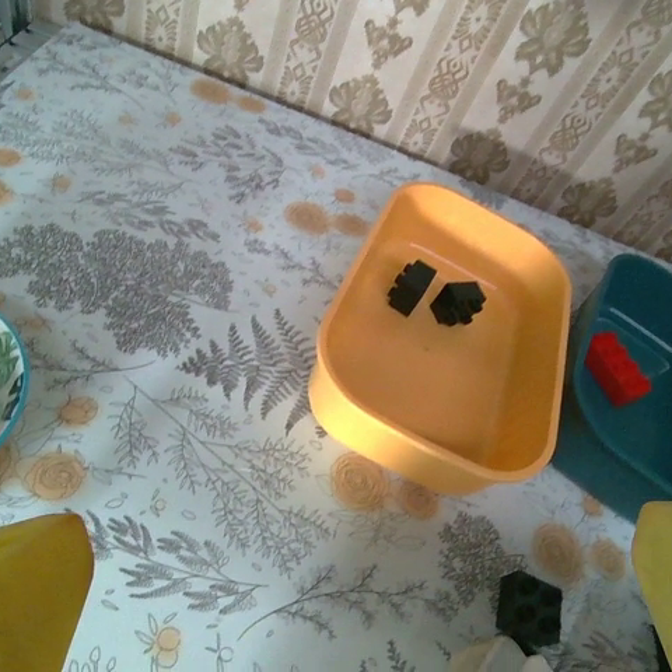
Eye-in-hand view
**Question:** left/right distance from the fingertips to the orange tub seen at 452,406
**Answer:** Right: 7.3 centimetres.

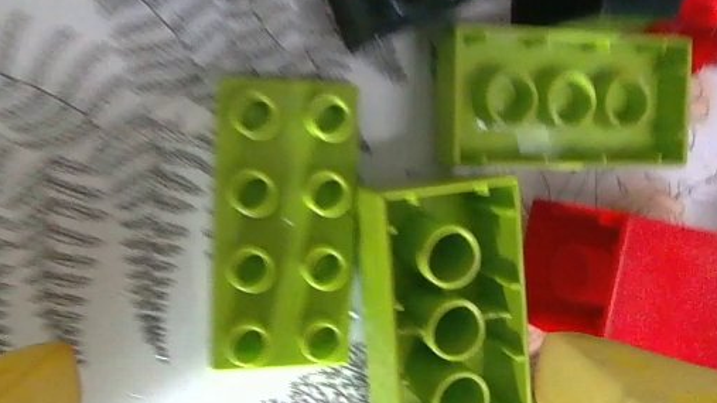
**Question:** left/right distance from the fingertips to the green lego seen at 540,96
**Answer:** Right: 5.6 centimetres.

